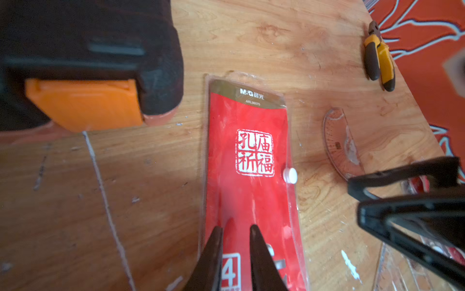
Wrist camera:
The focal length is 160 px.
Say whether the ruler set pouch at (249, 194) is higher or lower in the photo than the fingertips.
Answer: The ruler set pouch at (249, 194) is higher in the photo.
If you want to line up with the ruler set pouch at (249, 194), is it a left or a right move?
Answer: Going by the photo, right.
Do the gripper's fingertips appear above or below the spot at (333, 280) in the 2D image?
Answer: In the 2D image, the gripper's fingertips are above the spot at (333, 280).
